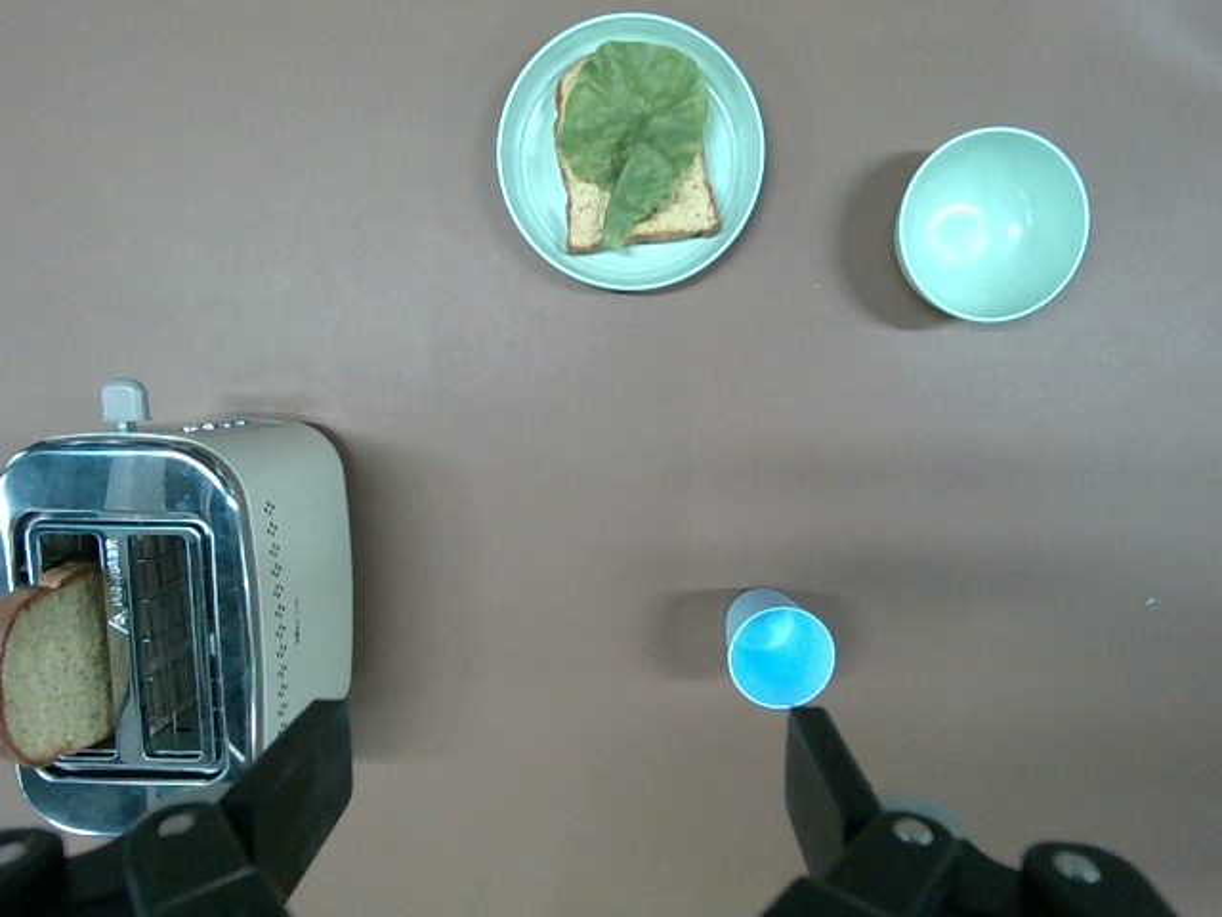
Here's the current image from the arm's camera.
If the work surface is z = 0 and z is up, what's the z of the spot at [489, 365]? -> 0 mm.
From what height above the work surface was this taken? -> 594 mm.
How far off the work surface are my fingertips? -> 439 mm.
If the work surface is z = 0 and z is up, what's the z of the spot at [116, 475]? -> 177 mm.
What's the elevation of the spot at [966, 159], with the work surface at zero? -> 29 mm.
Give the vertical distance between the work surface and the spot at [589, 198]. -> 20 mm.
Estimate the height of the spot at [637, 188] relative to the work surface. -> 36 mm.
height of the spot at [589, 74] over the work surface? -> 21 mm.
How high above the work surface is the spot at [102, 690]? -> 175 mm.
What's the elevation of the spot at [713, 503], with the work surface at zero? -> 0 mm.
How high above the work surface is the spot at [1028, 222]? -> 22 mm.
